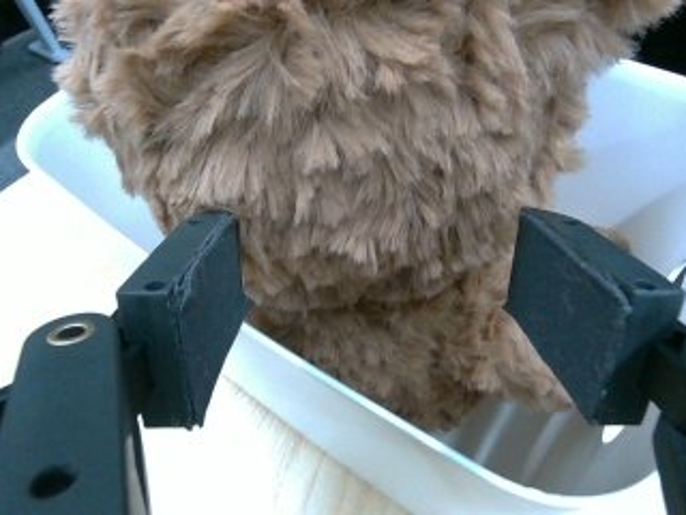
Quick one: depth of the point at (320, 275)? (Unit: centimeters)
11.1 centimeters

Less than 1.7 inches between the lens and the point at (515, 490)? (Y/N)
N

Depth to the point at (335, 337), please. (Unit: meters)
0.143 meters

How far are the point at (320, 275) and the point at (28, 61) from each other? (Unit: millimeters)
2194 millimeters

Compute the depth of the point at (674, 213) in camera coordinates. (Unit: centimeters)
20.2 centimeters

